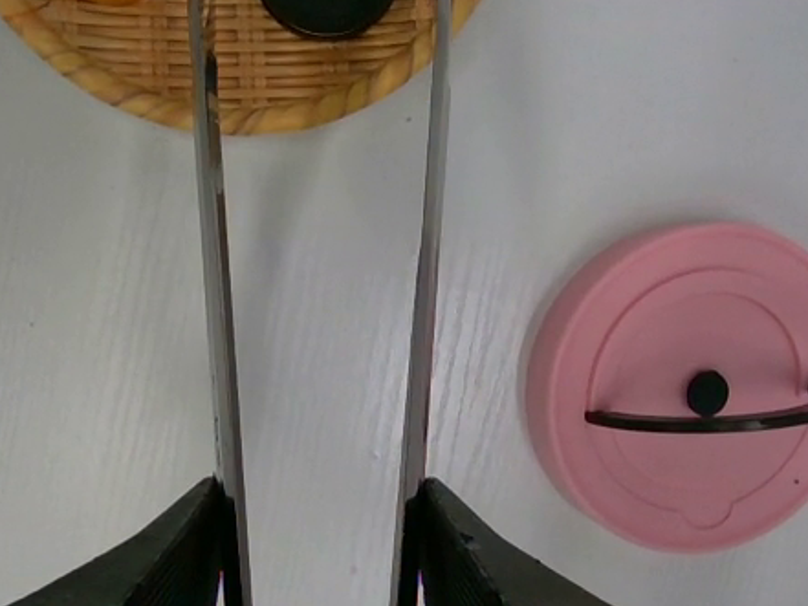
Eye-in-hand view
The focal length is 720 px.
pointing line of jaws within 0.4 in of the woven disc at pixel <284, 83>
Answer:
no
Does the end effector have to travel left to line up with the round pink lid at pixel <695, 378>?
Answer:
no
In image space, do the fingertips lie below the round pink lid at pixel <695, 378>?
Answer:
yes
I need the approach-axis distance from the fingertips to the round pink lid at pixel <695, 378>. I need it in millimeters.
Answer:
88 mm
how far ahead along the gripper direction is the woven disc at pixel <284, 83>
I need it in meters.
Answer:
0.140 m
